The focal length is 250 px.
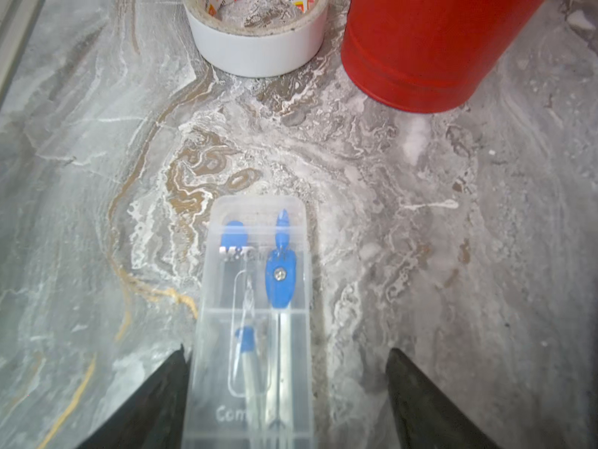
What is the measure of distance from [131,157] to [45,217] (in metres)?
0.048

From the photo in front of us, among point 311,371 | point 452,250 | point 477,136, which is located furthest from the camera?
point 477,136

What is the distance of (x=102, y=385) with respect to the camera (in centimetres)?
9.5

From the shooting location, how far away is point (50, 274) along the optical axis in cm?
10.8

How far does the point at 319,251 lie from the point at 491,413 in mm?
86

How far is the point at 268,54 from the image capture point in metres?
0.143

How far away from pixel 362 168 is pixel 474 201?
59 mm

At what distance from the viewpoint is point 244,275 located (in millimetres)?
111

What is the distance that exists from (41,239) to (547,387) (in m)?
0.226

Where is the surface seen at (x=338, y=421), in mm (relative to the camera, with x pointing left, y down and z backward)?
(-14, 69, -96)

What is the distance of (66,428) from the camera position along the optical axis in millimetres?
89

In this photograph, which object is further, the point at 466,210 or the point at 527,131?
the point at 527,131

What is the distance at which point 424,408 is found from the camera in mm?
73

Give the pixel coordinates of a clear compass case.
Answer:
[254,330]

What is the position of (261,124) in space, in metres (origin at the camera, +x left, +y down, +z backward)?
(0.023, -0.054, -0.144)

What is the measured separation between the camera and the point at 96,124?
0.452 feet

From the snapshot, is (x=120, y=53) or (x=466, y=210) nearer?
(x=466, y=210)

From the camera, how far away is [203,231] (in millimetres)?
119
